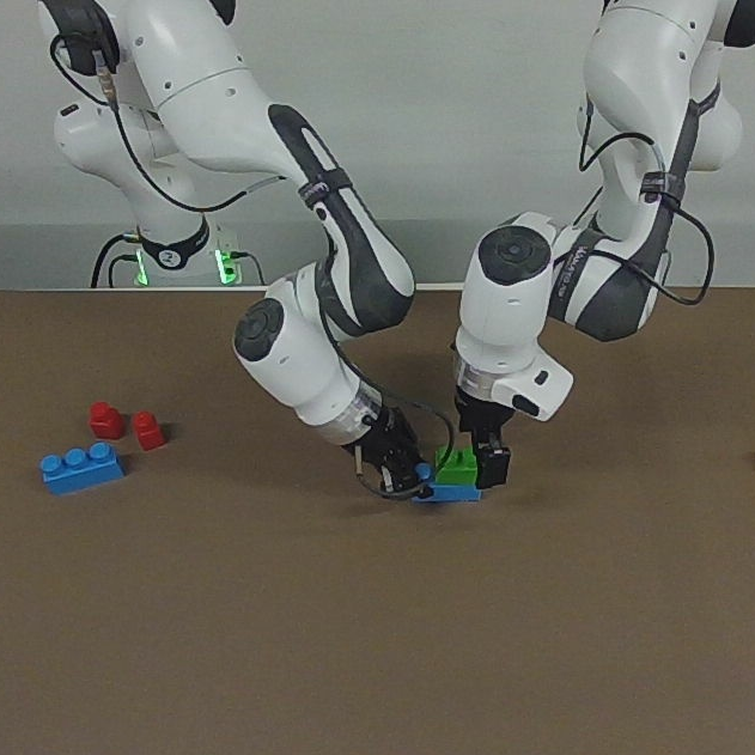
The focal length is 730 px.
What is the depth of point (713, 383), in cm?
113.1
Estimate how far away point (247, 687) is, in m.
0.858
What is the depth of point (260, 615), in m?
0.907
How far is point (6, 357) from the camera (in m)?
1.136
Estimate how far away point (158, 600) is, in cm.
91.5
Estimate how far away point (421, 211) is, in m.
1.905
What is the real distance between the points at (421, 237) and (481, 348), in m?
1.282
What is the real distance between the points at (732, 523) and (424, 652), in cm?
45.4
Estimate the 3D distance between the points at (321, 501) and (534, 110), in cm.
114.5
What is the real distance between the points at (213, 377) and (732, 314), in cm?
84.6
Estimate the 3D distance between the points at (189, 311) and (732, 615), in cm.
92.0
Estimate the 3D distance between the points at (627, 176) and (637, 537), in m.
0.603
